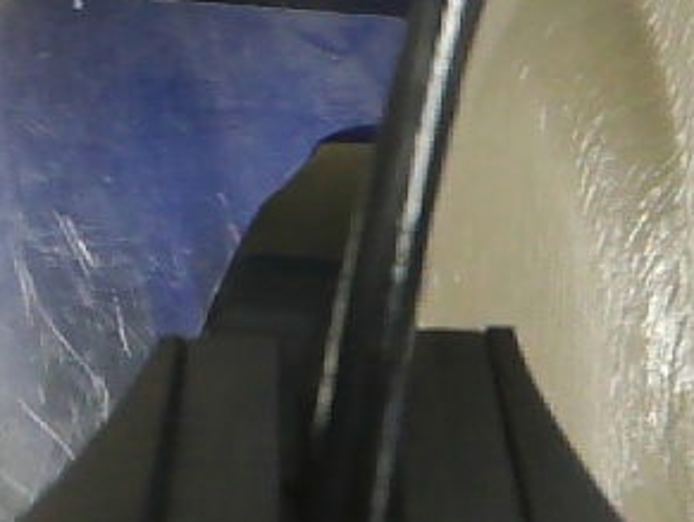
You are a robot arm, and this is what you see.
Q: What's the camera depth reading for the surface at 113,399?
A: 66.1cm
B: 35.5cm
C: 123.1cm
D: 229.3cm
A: B
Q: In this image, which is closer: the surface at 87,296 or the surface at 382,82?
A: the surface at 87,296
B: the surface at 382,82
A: A
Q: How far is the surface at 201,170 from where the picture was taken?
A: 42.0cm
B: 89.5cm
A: A
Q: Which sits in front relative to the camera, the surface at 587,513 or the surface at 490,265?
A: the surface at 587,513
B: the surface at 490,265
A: A
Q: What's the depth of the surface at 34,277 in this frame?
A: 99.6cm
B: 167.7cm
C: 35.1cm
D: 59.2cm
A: C
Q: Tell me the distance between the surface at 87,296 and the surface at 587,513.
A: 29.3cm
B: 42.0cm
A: A
